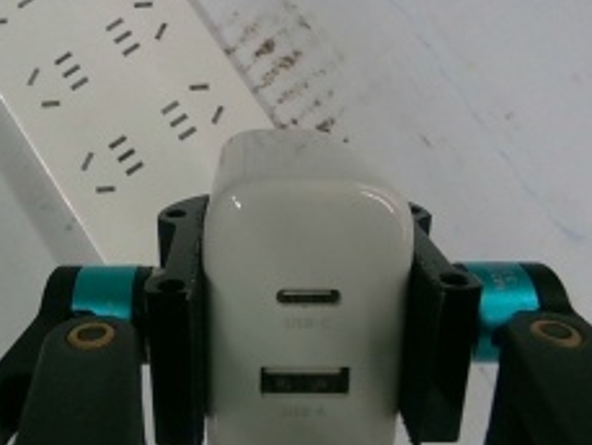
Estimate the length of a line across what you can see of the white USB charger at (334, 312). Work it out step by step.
Actual span: about 2.8 cm
Endpoints: (211, 303), (401, 318)
Span in pixels = sqrt((401 - 211)^2 + (318 - 303)^2) = 191 px
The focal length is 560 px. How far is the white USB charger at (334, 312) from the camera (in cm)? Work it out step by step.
Depth = focal length * actual span / span in pixels = 560 * 2.8 / 191 = 8.2 cm
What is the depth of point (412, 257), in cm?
8.5
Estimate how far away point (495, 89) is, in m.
0.250
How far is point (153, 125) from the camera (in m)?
0.225
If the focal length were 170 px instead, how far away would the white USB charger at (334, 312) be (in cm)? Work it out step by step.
Depth = focal length * actual span / span in pixels = 170 * 2.8 / 191 = 2.5 cm
